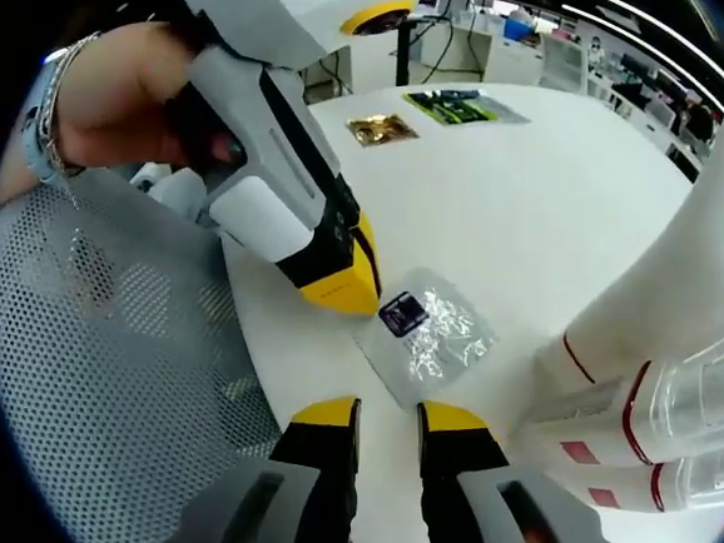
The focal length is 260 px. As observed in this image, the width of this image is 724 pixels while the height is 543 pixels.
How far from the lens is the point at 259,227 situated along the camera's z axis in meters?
0.072

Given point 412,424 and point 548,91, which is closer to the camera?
point 412,424

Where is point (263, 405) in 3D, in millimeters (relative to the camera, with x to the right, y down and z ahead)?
(-57, 74, 128)

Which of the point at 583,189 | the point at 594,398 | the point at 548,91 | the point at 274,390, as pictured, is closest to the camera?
the point at 594,398

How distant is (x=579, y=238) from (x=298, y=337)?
0.229m

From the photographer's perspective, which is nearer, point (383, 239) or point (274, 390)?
point (274, 390)

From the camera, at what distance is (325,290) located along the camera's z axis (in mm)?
104

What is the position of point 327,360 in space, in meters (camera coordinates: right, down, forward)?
(-0.019, 0.047, 0.134)

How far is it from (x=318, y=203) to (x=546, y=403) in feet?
0.497

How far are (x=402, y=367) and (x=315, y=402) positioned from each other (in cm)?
4.9

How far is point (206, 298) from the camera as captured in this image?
159 mm

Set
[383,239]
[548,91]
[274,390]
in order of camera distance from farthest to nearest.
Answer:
[548,91]
[383,239]
[274,390]

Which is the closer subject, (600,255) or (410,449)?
(410,449)

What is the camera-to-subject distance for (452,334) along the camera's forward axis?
136mm

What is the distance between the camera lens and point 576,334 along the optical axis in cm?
8.7

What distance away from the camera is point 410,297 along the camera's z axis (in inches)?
5.92

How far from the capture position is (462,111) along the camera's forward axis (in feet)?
0.941

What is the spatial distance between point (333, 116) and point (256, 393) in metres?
0.306

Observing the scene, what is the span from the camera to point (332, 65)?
1462 mm

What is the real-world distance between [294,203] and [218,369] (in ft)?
0.396

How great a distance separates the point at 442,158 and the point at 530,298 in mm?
154

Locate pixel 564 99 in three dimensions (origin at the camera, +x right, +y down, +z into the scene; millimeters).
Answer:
(487, -446, 411)

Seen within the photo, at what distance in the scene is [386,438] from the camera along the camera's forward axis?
11.0cm
